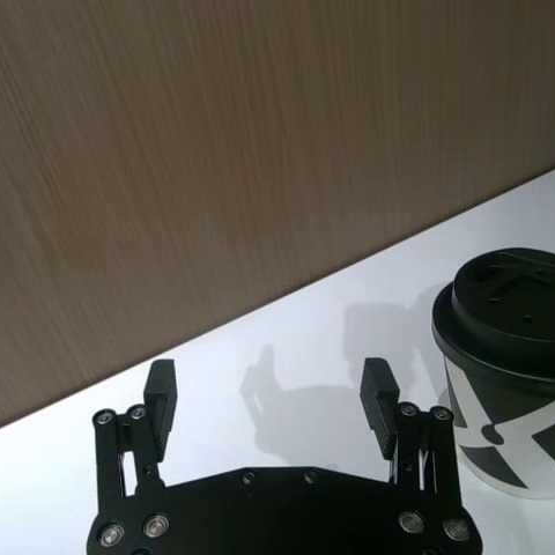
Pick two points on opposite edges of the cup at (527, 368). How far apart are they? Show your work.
True size ≈ 12.4 cm
Opposite edges: (527, 249), (527, 497)
Apparent size = 497 - 249 = 248 px
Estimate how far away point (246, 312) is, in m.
0.436
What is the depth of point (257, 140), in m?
0.369
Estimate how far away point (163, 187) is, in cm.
34.9
